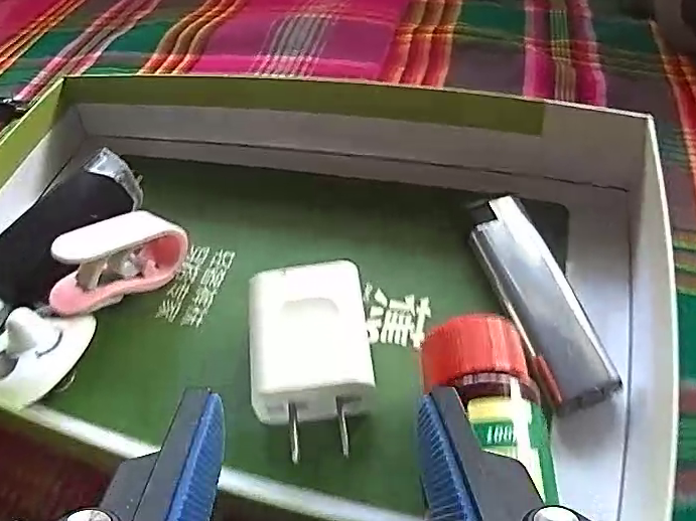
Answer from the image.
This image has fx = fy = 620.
* **farther from camera (the pink clip @ 125,253 vs the box @ 394,159):** the box
* **the pink clip @ 125,253 measured length:** 4 centimetres
